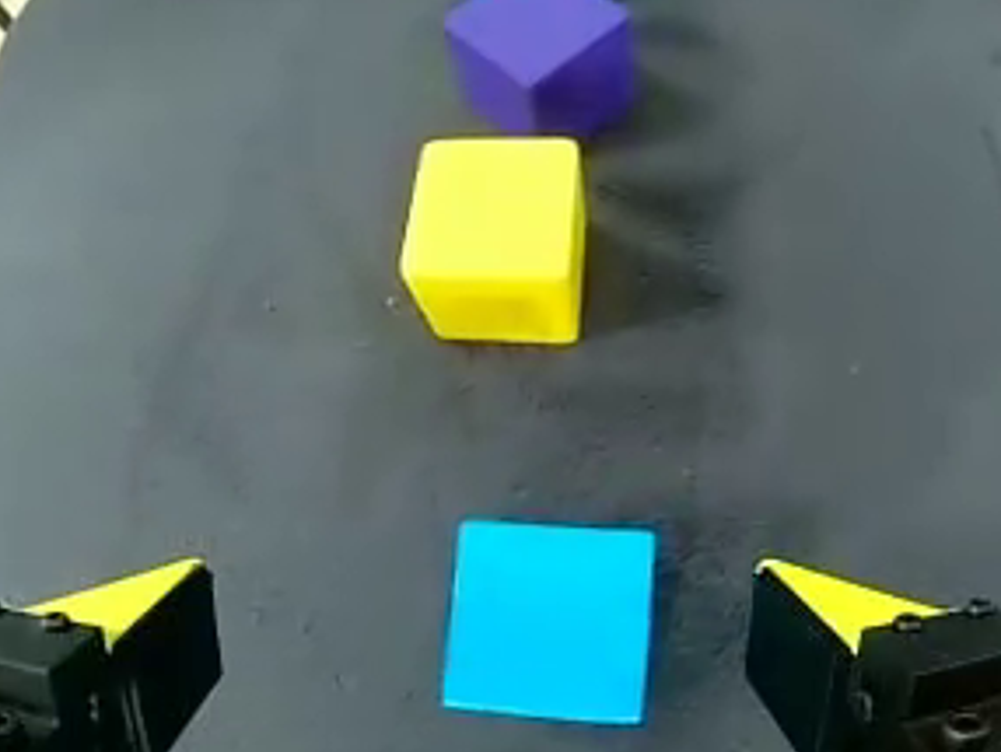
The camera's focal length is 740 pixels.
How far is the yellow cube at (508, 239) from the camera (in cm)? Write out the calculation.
Real span: about 3.1 cm
Endpoints: (408, 235), (583, 242)
Apparent span = sqrt((583 - 408)^2 + (242 - 235)^2) = 175 px
Depth = focal length * real span / apparent span = 740 * 3.1 / 175 = 13.1 cm
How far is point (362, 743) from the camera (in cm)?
12.4
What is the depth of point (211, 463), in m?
0.152
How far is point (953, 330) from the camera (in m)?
0.139
